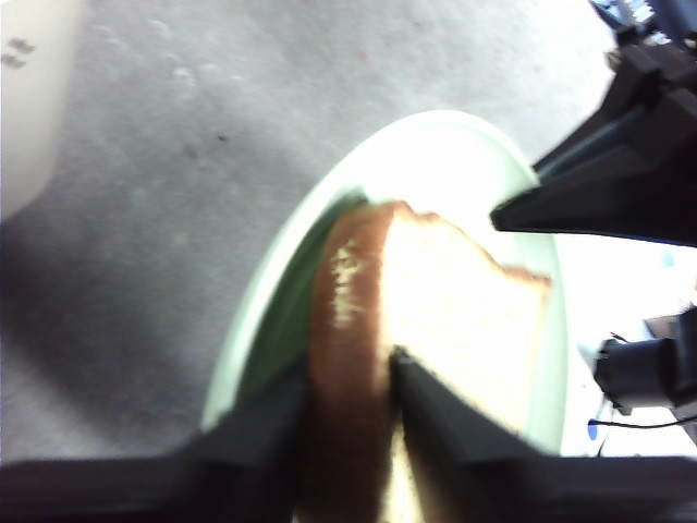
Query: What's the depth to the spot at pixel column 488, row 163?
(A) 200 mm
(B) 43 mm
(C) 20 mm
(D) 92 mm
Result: (A) 200 mm
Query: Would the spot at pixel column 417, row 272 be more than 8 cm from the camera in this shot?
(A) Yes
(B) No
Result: (A) Yes
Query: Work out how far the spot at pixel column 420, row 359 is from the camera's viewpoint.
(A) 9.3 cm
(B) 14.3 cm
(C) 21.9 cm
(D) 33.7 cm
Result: (B) 14.3 cm
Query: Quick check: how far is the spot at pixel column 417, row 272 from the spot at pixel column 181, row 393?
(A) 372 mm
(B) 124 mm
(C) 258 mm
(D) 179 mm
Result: (D) 179 mm
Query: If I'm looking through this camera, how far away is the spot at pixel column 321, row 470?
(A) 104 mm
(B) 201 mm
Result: (A) 104 mm
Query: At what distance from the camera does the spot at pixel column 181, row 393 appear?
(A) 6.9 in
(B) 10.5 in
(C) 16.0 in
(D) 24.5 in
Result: (B) 10.5 in
